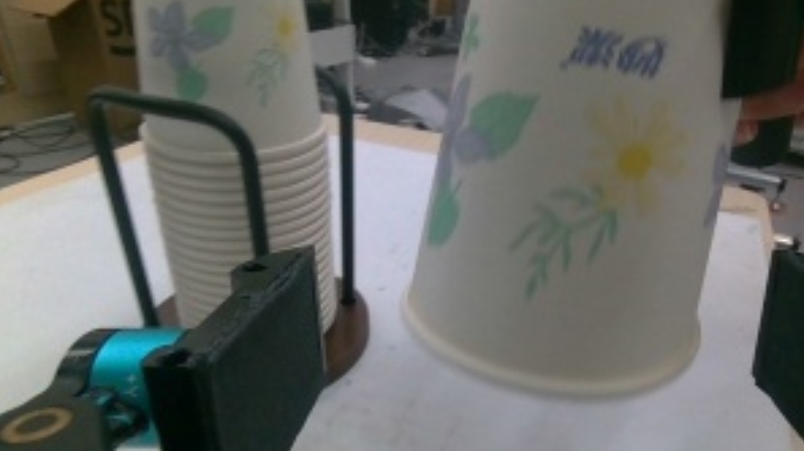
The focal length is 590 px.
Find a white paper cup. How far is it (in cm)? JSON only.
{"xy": [552, 300], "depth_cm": 10.3}
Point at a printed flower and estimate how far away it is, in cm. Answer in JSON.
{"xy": [636, 156], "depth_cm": 9.7}
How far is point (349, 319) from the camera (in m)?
0.302
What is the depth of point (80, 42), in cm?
224.2
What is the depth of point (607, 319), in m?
0.104
